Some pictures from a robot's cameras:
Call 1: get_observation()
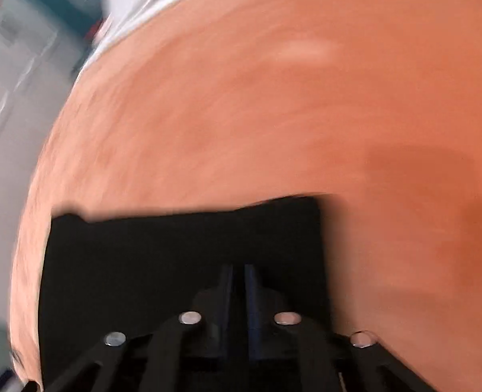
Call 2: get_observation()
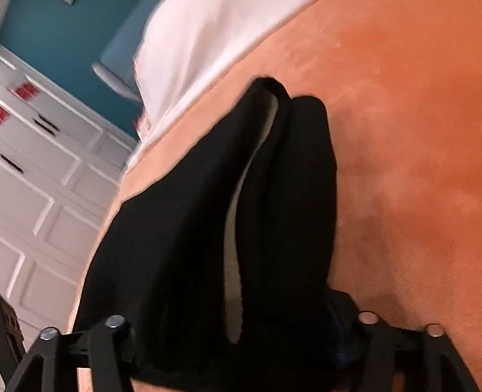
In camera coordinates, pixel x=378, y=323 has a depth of 0.062 m.
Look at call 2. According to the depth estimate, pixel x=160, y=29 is 0.707 m from the camera.
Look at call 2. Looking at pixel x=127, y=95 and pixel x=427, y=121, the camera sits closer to pixel x=427, y=121.
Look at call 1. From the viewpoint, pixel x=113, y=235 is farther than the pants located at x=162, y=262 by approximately 0.034 m.
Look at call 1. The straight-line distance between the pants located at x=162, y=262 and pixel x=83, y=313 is 0.105 m.
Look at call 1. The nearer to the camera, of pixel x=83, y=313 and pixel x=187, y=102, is pixel x=83, y=313.
